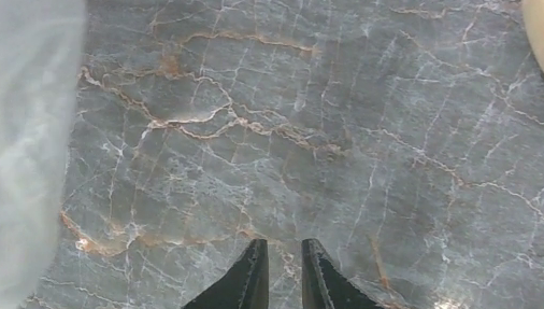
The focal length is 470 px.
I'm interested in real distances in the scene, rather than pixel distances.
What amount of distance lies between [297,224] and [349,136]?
1.69 inches

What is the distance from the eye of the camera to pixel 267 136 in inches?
8.03

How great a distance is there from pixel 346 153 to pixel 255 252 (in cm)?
8.0

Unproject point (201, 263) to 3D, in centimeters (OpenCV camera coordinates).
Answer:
(-3.1, 4.8, 20.2)

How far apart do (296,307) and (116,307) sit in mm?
84

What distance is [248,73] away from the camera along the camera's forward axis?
0.211m

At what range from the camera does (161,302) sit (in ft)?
0.667

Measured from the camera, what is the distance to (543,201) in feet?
0.562

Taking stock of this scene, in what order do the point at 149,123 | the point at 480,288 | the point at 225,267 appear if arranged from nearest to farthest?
the point at 480,288
the point at 225,267
the point at 149,123

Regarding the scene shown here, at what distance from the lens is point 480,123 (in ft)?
0.598

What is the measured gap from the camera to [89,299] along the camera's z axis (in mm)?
213

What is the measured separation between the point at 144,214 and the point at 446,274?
0.133m

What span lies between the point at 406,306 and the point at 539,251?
0.054 metres

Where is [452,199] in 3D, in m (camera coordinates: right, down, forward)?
(0.071, 0.018, 0.180)

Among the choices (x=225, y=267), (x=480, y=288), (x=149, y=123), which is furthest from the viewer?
(x=149, y=123)

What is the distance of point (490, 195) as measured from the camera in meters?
0.177

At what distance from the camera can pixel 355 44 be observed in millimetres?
201

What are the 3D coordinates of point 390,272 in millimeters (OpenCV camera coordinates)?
(48, 47, 181)

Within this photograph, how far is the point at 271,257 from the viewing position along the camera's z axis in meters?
0.194

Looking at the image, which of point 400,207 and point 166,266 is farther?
point 166,266

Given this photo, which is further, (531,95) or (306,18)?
(306,18)

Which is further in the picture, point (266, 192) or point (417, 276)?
point (266, 192)
